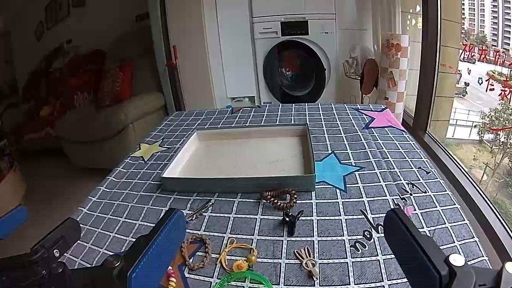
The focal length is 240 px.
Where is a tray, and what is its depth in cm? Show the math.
Pixel: (233, 159)
Opposite edges: (171, 161), (313, 157)
Size in the image = sqrt((313 - 171)^2 + (161 - 157)^2) = 142 px
True size: about 30.4 cm
Depth = focal length * true size / size in the image = 240 * 30.4 / 142 = 51.4 cm
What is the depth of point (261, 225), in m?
0.338
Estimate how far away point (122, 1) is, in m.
1.744
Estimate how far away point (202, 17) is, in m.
1.224
